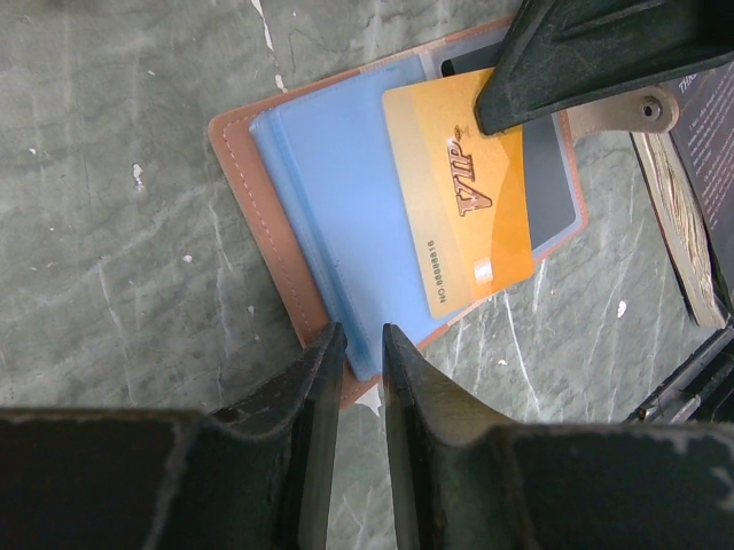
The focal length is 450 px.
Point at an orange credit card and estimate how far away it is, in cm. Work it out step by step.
Location: (462, 177)
Edges: (443, 78), (491, 293)
Size in pixels = √((491 − 443)² + (293 − 78)²) = 220 px
Physical size ≈ 8.4 cm
Depth = focal length × physical size / size in pixels = 450 × 8.4 / 220 = 17.2 cm
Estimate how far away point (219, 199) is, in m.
0.132
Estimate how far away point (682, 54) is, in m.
0.141
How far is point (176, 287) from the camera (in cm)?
12.9
